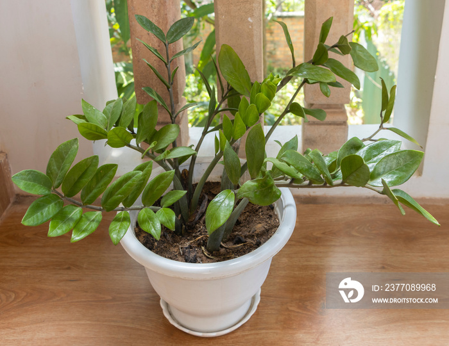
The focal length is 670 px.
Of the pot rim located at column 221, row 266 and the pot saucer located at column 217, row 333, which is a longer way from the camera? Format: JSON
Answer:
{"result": "pot saucer"}
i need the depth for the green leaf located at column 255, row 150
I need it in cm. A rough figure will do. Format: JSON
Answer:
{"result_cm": 87}
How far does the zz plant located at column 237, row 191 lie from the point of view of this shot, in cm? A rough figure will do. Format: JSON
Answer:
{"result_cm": 88}
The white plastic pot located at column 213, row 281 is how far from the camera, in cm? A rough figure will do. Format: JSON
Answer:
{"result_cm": 97}
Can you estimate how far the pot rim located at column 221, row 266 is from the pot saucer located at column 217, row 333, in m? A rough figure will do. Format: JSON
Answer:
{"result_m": 0.19}
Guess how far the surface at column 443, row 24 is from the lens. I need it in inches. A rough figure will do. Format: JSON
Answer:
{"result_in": 48}
